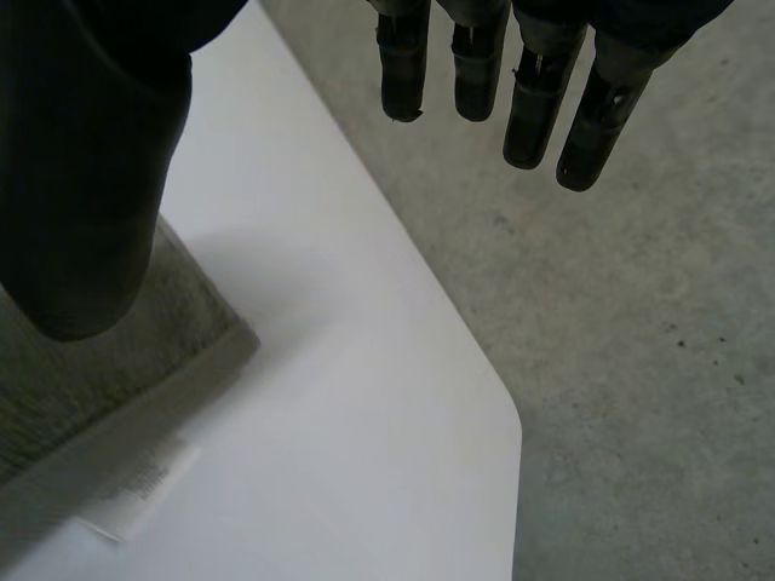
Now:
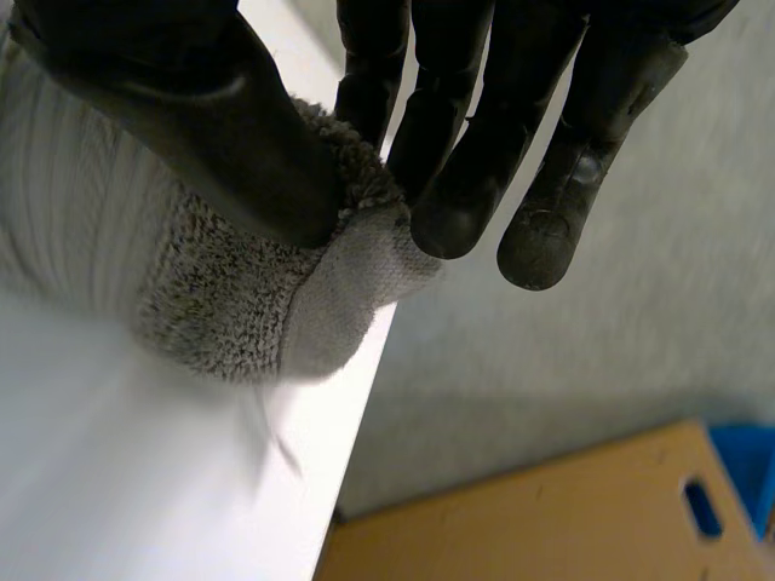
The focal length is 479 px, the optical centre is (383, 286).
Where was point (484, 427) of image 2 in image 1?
out of view
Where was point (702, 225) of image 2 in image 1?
out of view
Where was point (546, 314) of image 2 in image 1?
[646, 544]
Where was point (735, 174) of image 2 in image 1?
out of view
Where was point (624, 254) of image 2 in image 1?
[744, 497]
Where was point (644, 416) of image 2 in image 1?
out of view
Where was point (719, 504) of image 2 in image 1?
out of view
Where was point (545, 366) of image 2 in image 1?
out of view
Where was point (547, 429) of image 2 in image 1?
out of view
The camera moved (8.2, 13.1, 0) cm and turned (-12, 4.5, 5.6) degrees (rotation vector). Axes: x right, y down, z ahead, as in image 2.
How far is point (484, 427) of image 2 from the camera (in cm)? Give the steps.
Same point in image 1: out of view, so can't triangulate
Depth ≈ 87.8 cm
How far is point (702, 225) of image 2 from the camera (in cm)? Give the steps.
Same point in image 1: out of view, so can't triangulate
Depth ≈ 61.0 cm
